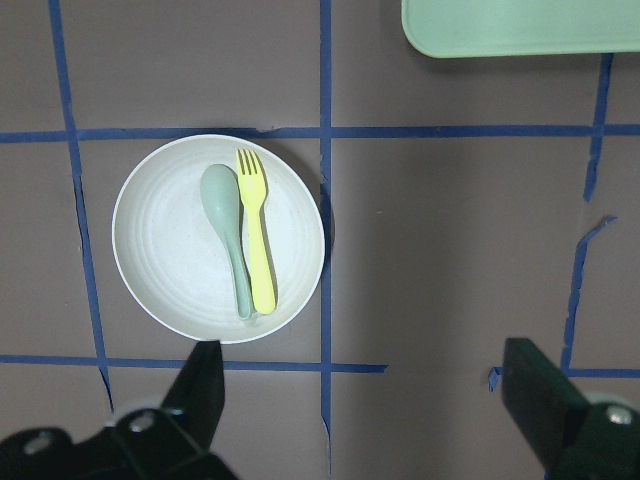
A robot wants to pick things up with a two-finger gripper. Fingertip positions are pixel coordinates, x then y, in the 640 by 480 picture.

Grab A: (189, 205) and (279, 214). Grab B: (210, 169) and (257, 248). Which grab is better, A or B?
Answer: A

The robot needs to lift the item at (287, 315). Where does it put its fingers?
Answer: [[193, 226], [284, 233]]

